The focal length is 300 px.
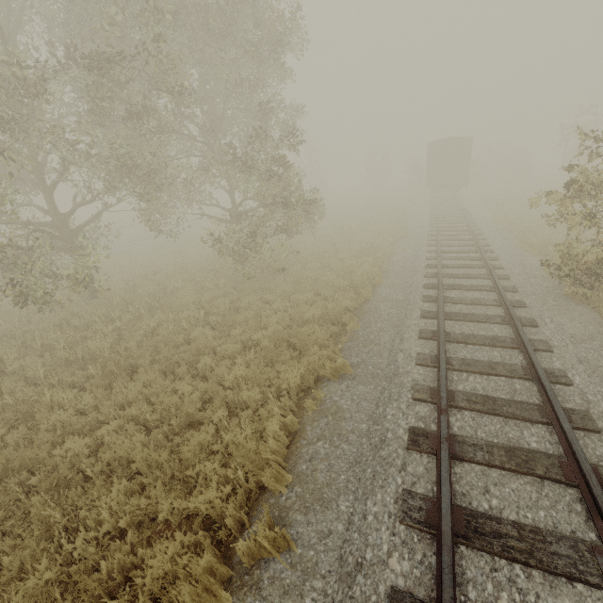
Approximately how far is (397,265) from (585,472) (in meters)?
9.53

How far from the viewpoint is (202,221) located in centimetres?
3297

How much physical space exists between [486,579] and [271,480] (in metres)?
2.54

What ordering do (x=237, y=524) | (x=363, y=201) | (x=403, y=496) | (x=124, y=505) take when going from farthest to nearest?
1. (x=363, y=201)
2. (x=124, y=505)
3. (x=237, y=524)
4. (x=403, y=496)

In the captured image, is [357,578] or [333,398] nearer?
[357,578]

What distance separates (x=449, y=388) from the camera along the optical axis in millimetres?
5359

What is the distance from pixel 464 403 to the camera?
4934 mm

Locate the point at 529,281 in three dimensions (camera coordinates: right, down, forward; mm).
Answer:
(7223, -643, 9570)

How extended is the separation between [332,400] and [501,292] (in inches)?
231

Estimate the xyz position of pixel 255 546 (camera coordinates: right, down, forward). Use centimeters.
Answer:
(-52, 281, 345)

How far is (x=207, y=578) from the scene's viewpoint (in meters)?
3.17

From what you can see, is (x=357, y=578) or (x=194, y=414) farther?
(x=194, y=414)

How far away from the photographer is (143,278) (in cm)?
1515

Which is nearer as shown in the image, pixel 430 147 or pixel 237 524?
pixel 237 524

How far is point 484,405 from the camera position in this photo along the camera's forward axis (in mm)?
4852

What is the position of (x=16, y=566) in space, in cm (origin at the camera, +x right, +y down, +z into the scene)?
(-349, 325, 370)

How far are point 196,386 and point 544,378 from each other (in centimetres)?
679

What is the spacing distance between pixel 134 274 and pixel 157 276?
7.54 feet

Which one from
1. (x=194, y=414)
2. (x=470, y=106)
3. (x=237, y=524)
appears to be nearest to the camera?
(x=237, y=524)

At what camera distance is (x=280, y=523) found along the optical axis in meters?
3.77

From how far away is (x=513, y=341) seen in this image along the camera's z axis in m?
6.34

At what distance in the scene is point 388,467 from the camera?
412cm

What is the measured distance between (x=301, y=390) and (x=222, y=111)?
11.4 m
